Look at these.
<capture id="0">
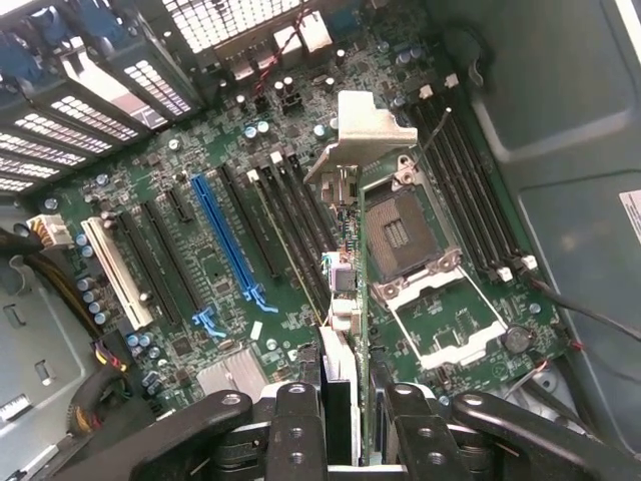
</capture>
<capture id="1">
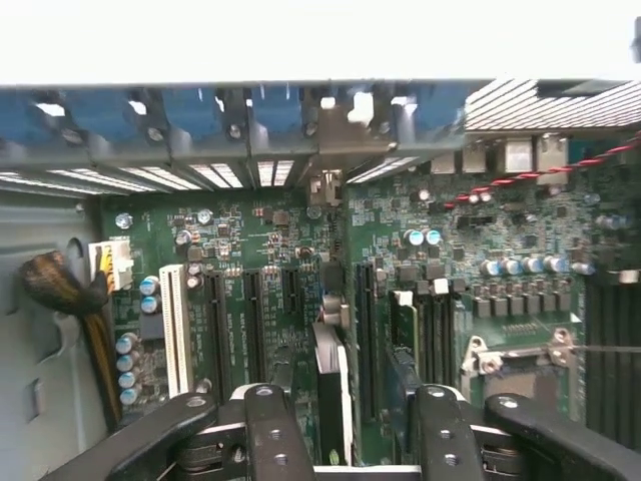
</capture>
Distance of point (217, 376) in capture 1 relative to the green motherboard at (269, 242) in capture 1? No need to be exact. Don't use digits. eight centimetres
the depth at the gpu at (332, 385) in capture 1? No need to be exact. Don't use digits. fourteen centimetres
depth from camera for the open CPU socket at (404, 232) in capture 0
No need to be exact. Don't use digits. thirty centimetres
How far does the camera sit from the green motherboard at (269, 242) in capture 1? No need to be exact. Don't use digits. twenty-two centimetres
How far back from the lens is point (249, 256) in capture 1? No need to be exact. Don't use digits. twenty-one centimetres
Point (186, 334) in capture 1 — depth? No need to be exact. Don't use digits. twenty-one centimetres
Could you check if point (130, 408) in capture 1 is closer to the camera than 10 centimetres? no
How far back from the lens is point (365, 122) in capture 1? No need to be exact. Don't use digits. eleven centimetres
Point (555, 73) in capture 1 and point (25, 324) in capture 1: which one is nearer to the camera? point (555, 73) in capture 1
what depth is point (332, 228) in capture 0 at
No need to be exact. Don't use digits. twenty-nine centimetres
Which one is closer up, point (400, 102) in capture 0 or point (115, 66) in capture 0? point (115, 66) in capture 0
